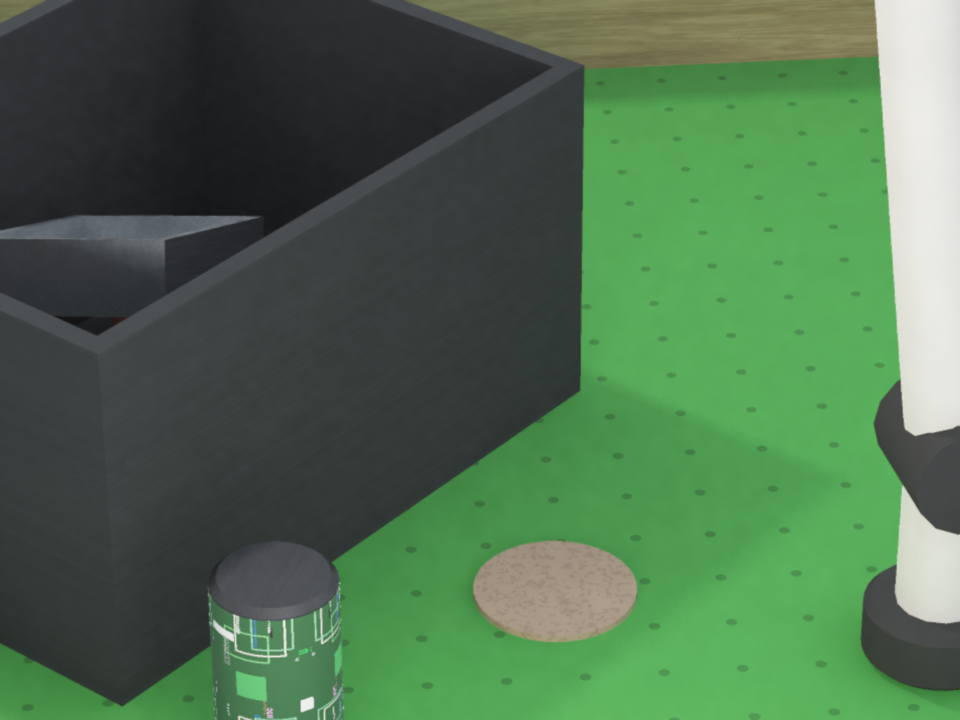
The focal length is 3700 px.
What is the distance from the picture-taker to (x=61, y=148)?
87.38 inches

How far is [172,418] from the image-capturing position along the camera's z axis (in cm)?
191.2

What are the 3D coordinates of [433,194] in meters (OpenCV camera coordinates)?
(-0.026, -0.091, 2.033)

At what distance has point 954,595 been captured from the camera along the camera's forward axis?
195.4cm

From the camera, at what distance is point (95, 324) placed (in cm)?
228.8

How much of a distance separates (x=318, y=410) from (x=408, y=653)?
5.55 inches

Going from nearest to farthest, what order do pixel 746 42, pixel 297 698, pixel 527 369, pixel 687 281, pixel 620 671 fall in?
1. pixel 297 698
2. pixel 620 671
3. pixel 527 369
4. pixel 687 281
5. pixel 746 42

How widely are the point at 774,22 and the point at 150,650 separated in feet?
2.686

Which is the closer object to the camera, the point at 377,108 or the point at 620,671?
the point at 620,671

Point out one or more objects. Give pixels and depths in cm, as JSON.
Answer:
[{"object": "coaster", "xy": [555, 591], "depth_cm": 204.2}]

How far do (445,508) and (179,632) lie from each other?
0.207 m

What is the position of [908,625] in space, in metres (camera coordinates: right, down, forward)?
(0.227, 0.141, 1.961)

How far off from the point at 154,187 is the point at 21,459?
1.349 feet

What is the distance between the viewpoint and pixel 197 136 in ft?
7.610

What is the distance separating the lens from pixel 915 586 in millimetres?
1959

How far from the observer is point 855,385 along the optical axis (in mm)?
2230

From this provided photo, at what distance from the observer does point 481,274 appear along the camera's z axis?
209.7 cm

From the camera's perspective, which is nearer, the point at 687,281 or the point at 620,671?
the point at 620,671
